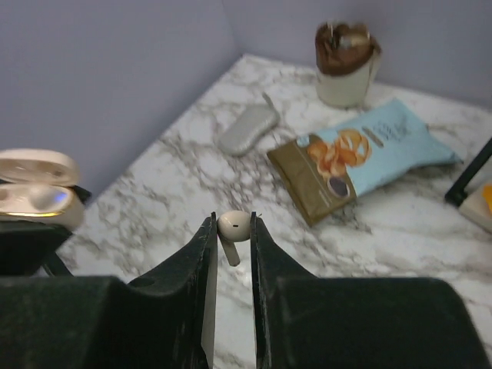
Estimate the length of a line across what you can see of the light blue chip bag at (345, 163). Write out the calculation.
Real size ≈ 27.7 cm
Endpoints: (287, 189), (427, 128)
Size in pixels = √((427 - 287)² + (189 - 128)²) = 153 px
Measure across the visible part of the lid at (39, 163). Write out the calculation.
Real size ≈ 2.0 cm
Endpoints: (38, 182), (41, 149)
Size in pixels = √((41 - 38)² + (182 - 149)²) = 33 px
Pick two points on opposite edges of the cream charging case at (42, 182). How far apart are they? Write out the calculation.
Real size ≈ 4.2 cm
Endpoints: (42, 150), (42, 222)
Size in pixels = 222 - 150 = 72 px
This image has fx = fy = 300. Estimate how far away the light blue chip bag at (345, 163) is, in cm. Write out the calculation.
Distance from the camera = focal length × real size / size in pixels = 300 × 27.7 / 153 = 54.3 cm
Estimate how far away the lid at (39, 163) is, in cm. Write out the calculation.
Distance from the camera = focal length × real size / size in pixels = 300 × 2.0 / 33 = 18.2 cm
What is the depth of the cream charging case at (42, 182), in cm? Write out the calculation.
Distance from the camera = focal length × real size / size in pixels = 300 × 4.2 / 72 = 17.5 cm
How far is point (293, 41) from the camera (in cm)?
74.0
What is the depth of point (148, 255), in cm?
57.7
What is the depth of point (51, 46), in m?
0.547
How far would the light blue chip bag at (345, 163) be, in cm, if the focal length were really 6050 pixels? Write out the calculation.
Distance from the camera = focal length × real size / size in pixels = 6050 × 27.7 / 153 = 1095.3 cm
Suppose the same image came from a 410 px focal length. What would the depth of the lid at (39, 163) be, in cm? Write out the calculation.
Distance from the camera = focal length × real size / size in pixels = 410 × 2.0 / 33 = 24.8 cm
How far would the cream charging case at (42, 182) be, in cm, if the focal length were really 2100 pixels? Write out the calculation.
Distance from the camera = focal length × real size / size in pixels = 2100 × 4.2 / 72 = 122.5 cm
